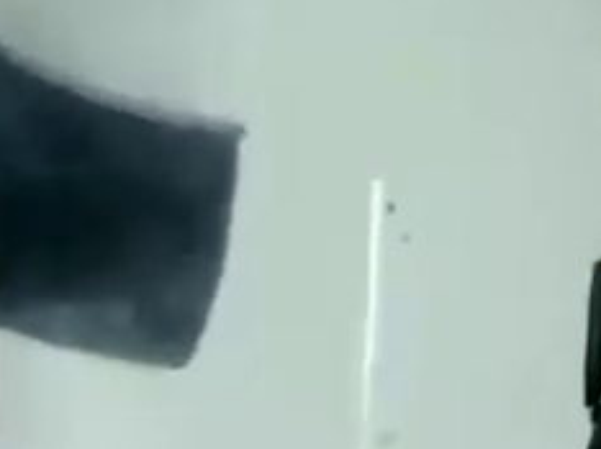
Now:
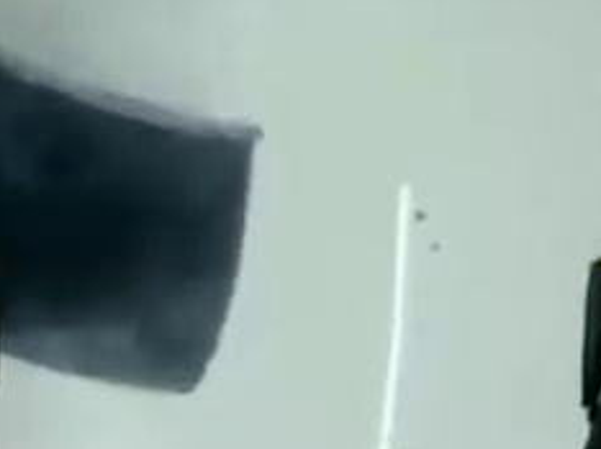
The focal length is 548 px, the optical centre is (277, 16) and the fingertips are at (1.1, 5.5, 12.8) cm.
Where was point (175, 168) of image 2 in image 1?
[165, 162]
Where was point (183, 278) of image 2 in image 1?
[179, 254]
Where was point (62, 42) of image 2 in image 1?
[54, 41]
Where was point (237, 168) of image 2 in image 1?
[223, 163]
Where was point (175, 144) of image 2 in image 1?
[165, 138]
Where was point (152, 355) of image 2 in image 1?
[149, 330]
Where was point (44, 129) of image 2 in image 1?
[45, 126]
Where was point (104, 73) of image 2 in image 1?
[94, 70]
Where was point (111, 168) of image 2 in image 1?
[106, 161]
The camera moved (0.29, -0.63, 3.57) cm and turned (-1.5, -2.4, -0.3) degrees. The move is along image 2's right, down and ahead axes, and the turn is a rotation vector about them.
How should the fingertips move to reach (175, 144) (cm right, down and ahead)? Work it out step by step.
In image 1: (165, 138)
Lens distortion: small
With the camera's turn undone = (165, 138) rotated by (1.5, 2.4, 0.3) degrees = (189, 122)
Parallax in y = 122 − 144 = -22 px
Pixels from centre = 122 − 16 = 106 px
Depth = (focal length × move down − pixels from centre × move ahead) / parallax = (548 × (-0.63) − 106 × 3.57) / (-22) = (-345.24 − 378.42) / (-22) = -723.66 / (-22) = 32.9 cm
Right of the camera ≈ -6.3 cm
Down from the camera ≈ 8.0 cm
Offset = (right, down, depth) − fingertips = (-6.3, 8.0, 32.9) − (1.1, 5.5, 12.8) = (-7.4, 2.5, 20.1) cm
Between the fingers? no
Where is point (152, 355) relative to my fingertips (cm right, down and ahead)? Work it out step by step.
In image 1: (149, 330)
Lens distortion: too large to triangulate
Depth by eye ≈ 27.7 cm
Right of the camera ≈ -7.5 cm
Down from the camera ≈ 20.4 cm
Offset = (right, down, depth) − fingertips = (-7.5, 20.4, 27.7) − (1.1, 5.5, 12.8) = (-8.6, 14.9, 14.9) cm
Between the fingers? no
